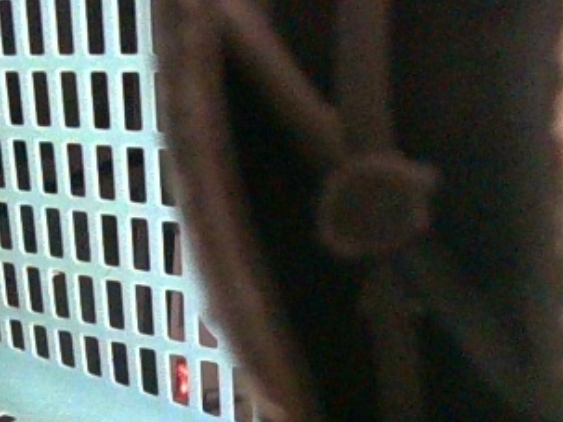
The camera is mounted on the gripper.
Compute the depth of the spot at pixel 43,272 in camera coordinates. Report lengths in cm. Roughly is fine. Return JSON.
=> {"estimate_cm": 31}
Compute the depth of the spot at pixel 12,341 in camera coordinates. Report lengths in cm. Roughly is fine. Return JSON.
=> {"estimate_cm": 33}
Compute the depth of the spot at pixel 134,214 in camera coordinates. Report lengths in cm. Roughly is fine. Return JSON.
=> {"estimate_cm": 29}
